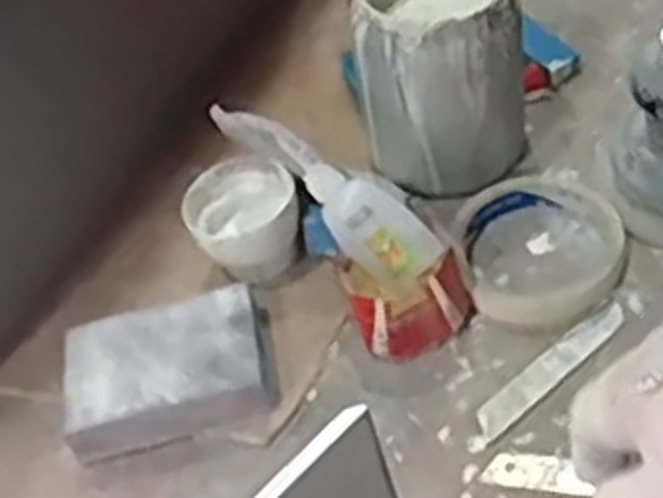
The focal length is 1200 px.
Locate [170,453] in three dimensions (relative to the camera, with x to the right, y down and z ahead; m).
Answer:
(-0.079, 0.101, 0.612)

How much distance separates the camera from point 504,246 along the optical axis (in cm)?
65.6

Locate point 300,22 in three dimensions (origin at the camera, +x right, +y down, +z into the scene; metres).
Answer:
(-0.022, -0.162, 0.857)

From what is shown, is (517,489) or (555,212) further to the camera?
(555,212)

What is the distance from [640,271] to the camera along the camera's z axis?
62.2 cm

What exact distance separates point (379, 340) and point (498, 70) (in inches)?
6.16

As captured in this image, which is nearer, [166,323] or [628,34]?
[166,323]

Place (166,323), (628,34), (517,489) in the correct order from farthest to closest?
(628,34), (166,323), (517,489)

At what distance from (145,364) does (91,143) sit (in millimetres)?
278

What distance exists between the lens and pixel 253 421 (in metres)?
0.61

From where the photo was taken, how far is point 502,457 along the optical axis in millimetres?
561

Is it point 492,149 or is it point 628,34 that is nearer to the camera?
point 492,149

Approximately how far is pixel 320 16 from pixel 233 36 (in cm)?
6.6

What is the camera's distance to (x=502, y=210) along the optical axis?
664mm

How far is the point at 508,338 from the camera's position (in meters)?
0.61

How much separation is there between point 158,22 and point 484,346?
15.29 inches

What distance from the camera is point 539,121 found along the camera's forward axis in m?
0.72

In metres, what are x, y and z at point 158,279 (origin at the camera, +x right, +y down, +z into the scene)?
(-0.097, 0.017, 0.688)

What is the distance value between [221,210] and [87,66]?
0.688 ft

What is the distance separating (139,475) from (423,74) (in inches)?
9.73

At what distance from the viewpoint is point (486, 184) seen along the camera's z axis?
674 mm

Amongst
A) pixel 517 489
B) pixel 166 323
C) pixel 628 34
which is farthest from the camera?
pixel 628 34

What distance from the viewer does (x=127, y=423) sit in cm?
59.3
